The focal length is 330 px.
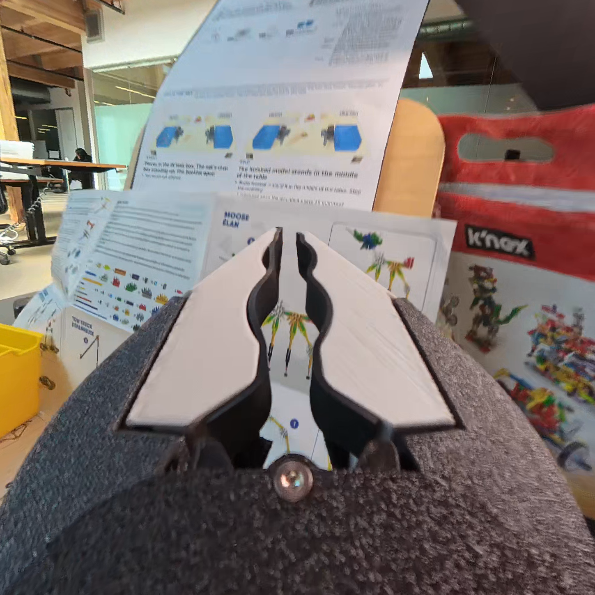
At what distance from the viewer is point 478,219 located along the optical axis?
9.99 inches

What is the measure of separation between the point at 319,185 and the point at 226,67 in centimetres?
20.0

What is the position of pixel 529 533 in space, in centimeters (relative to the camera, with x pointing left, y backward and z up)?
(-3.5, -5.4, -3.5)

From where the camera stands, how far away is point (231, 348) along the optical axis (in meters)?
0.081

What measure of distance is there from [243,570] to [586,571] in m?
0.047

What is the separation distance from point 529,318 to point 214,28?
0.472m

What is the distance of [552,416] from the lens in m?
0.253

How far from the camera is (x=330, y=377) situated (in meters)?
0.075

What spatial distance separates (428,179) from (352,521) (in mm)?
251

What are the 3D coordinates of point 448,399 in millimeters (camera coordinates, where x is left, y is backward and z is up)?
(-31, -71, -20)

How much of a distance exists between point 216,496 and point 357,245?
0.204m

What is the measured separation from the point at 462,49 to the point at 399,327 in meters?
5.139

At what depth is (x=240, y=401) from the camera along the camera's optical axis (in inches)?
2.76

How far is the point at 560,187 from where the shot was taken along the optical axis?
20.0 centimetres

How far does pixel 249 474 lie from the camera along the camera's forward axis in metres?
0.055

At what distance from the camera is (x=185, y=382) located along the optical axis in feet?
0.240

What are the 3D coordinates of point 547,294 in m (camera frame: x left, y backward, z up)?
(-0.180, -0.242, 0.004)

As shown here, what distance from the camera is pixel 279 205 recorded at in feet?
0.837
